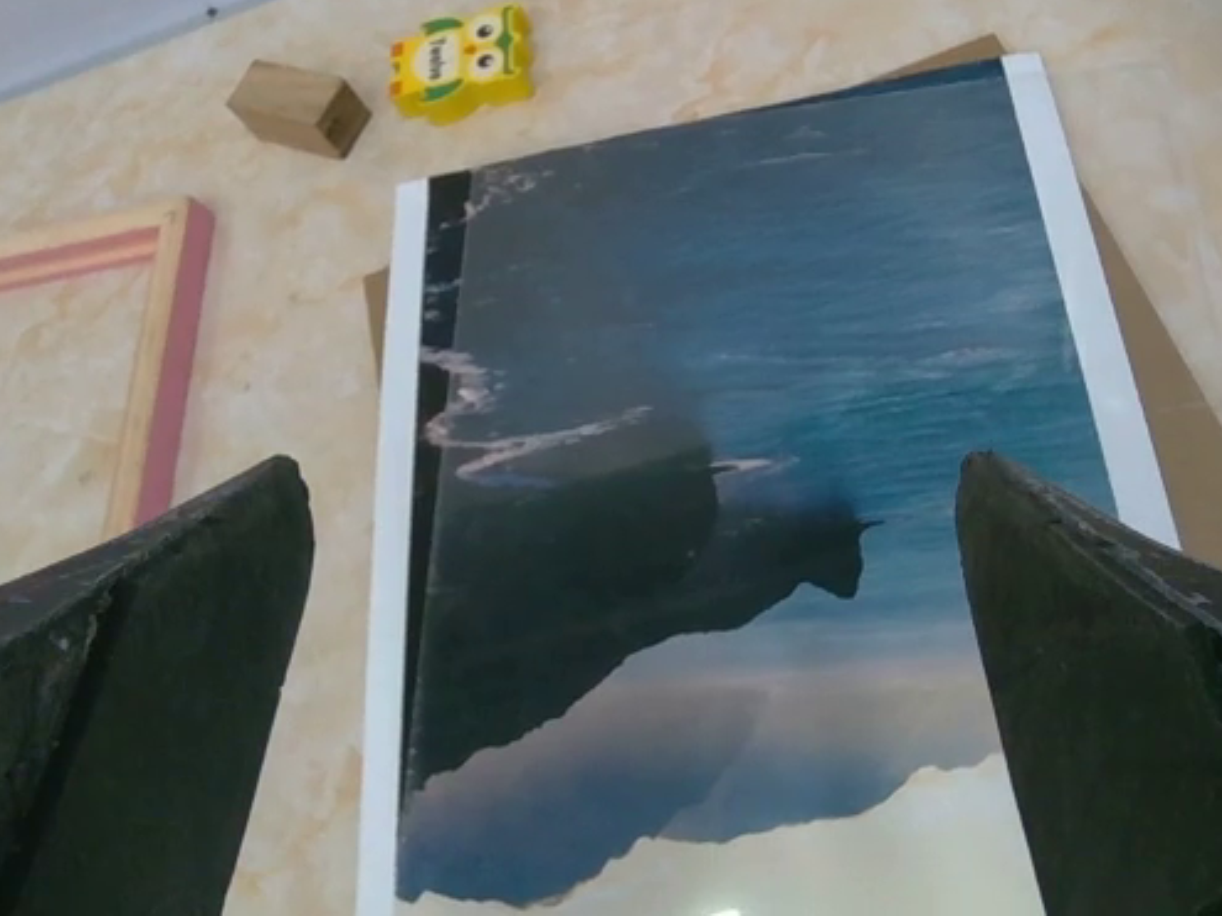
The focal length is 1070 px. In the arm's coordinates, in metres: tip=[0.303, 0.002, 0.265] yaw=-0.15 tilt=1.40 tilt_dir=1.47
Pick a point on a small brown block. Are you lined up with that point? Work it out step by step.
Small brown block: at (302, 112)
Spot straight below the gripper: (840, 747)
Offset right in the picture ≈ -0.231 m
Offset up in the picture ≈ 0.294 m
Picture right, in the arm's axes = (cos(yaw), sin(yaw)) = (cos(-0.15), sin(-0.15)) = (0.989, -0.149)
Picture up, in the arm's axes = (-sin(yaw), cos(yaw)) = (0.149, 0.989)
Move = offset right × picture right + offset up × picture up = -0.231 × (0.989, -0.149) + 0.294 × (0.149, 0.989) = (-0.185, 0.325) m
Goal = tip + move = (0.303, 0.002) + (-0.185, 0.325) = (0.118, 0.327) m
Length of the move = √((-0.185)² + 0.325²) = 0.374 m
Lined up (within 0.02 m)? 0.374 ≥ 0.02, so no
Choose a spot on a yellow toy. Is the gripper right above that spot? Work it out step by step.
Yellow toy: at (462, 65)
Spot straight below the gripper: (840, 747)
Offset right in the picture ≈ -0.151 m
Offset up in the picture ≈ 0.313 m
Picture right, in the arm's axes = (cos(yaw), sin(yaw)) = (cos(-0.15), sin(-0.15)) = (0.989, -0.149)
Picture up, in the arm's axes = (-sin(yaw), cos(yaw)) = (0.149, 0.989)
Move = offset right × picture right + offset up × picture up = -0.151 × (0.989, -0.149) + 0.313 × (0.149, 0.989) = (-0.103, 0.332) m
Goal = tip + move = (0.303, 0.002) + (-0.103, 0.332) = (0.200, 0.334) m
Length of the move = √((-0.103)² + 0.332²) = 0.348 m
Lined up (within 0.02 m)? 0.348 ≥ 0.02, so no
